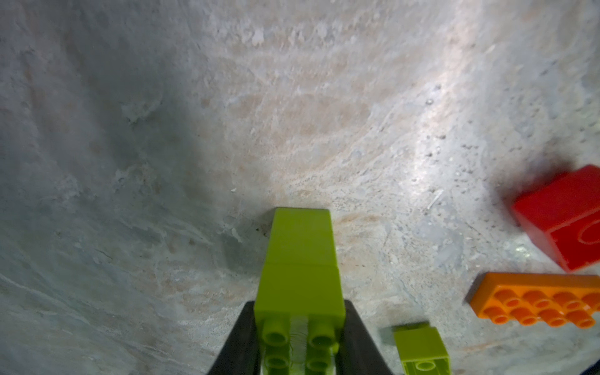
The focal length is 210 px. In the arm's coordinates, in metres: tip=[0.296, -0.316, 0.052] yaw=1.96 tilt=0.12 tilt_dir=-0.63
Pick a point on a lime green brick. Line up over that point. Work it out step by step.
Lime green brick: at (300, 288)
Spot straight below the gripper: (296, 309)
Offset right in the picture ≈ 0.003 m
Offset up in the picture ≈ 0.024 m
Picture right, in the arm's axes = (cos(yaw), sin(yaw)) = (cos(1.96), sin(1.96)) = (-0.379, 0.925)
Picture up, in the arm's axes = (-sin(yaw), cos(yaw)) = (-0.925, -0.379)
Move = offset right * picture right + offset up * picture up = 0.003 * (-0.379, 0.925) + 0.024 * (-0.925, -0.379) = (-0.023, -0.006) m
Goal = tip + move = (0.296, -0.316) + (-0.023, -0.006) = (0.273, -0.322) m
Length of the move = sqrt((-0.023)^2 + (-0.006)^2) = 0.024 m
Lined up before moving (within 0.02 m)? 0.024 >= 0.02, so no
